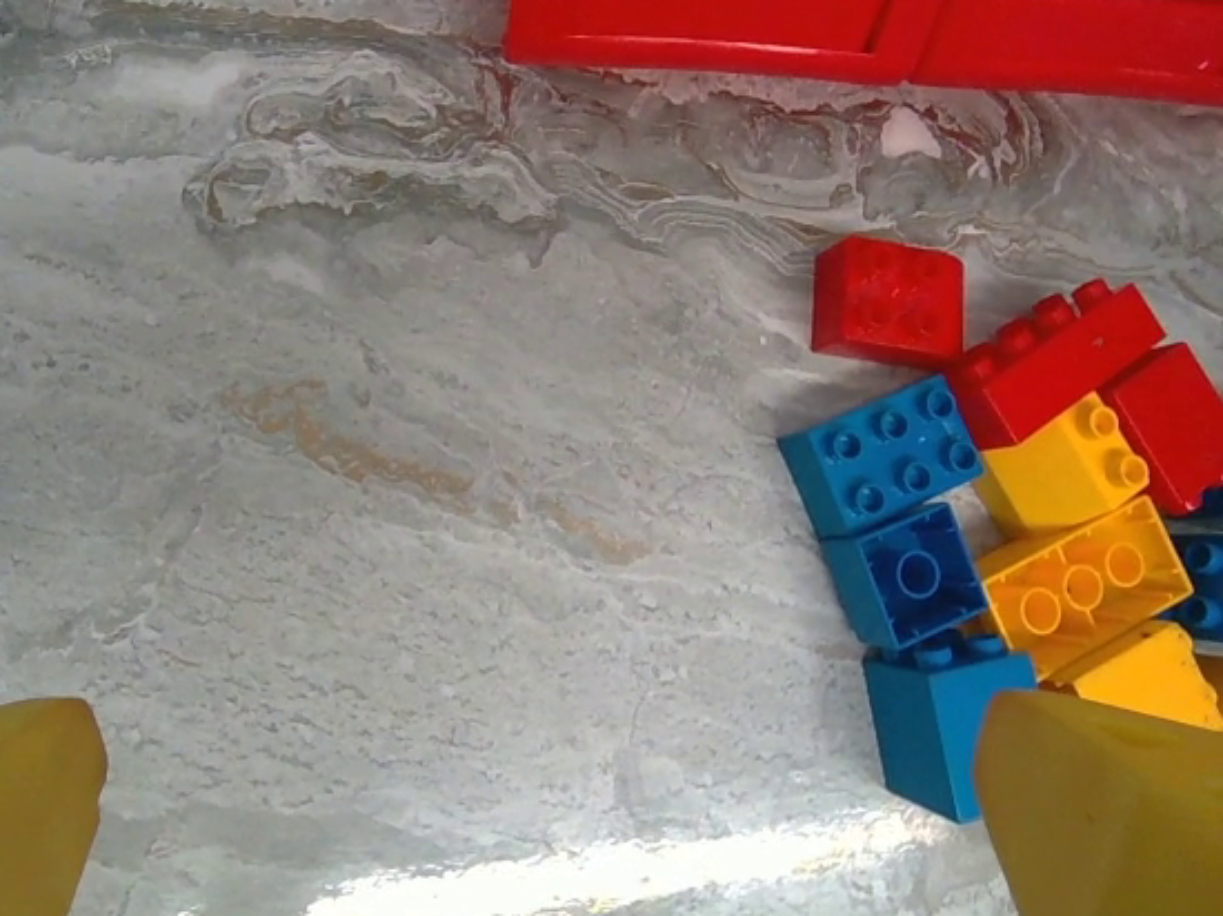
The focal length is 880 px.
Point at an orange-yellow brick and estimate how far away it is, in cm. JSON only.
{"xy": [1072, 472], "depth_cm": 24.8}
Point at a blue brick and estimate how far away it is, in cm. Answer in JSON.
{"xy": [903, 576], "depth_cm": 24.8}
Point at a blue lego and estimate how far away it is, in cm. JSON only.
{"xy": [899, 450], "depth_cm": 24.7}
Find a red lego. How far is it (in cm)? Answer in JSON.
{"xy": [890, 299], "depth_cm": 25.3}
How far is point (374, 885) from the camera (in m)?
0.224
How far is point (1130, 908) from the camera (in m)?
0.071
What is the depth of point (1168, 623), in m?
0.242
